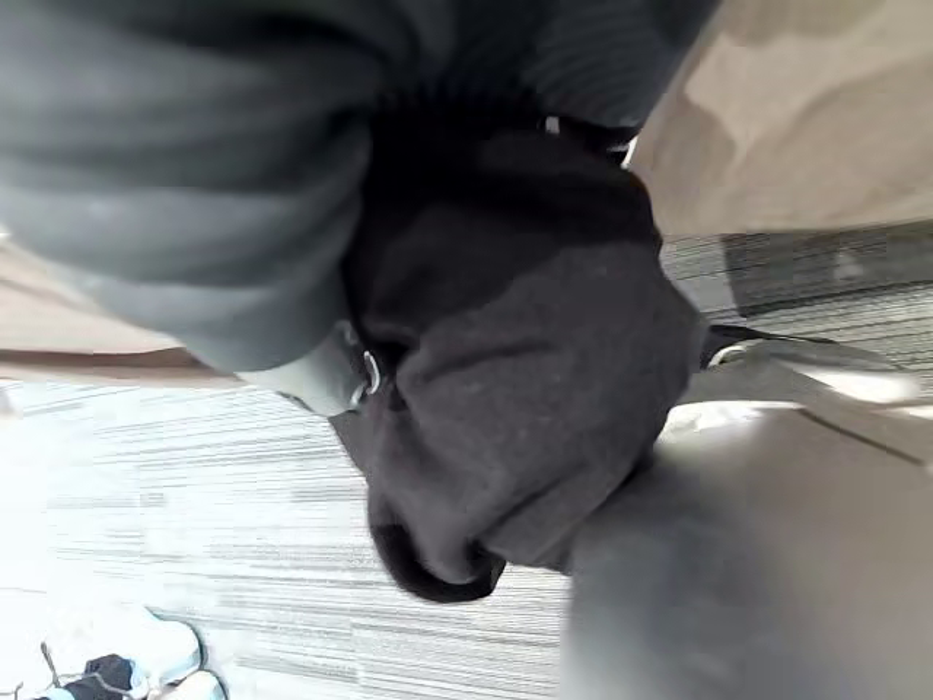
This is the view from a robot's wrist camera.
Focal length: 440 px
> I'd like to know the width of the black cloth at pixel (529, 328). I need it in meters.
0.075 m
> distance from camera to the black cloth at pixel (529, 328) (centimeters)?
7.8 cm
